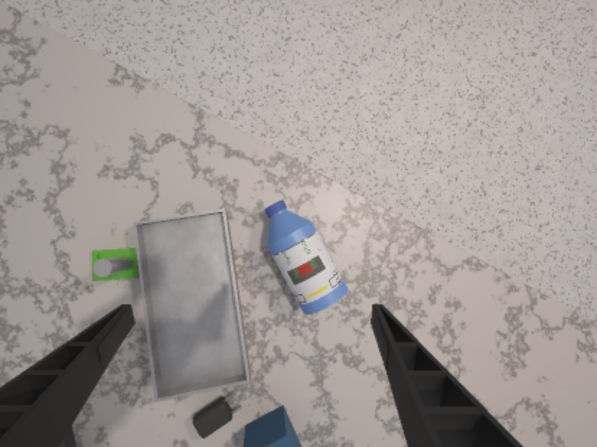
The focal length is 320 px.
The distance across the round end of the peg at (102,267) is 0.02 meters.
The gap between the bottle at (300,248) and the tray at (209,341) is 0.05 meters.
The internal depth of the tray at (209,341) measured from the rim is 0.02 meters.
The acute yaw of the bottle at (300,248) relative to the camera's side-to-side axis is 61 deg.
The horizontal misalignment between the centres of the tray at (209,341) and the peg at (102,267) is 0.11 meters.
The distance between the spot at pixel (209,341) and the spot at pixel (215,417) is 0.10 meters.
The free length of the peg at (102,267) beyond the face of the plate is 0.06 meters.
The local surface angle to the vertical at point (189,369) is 90 deg.
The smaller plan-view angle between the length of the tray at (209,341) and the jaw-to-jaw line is 81 deg.
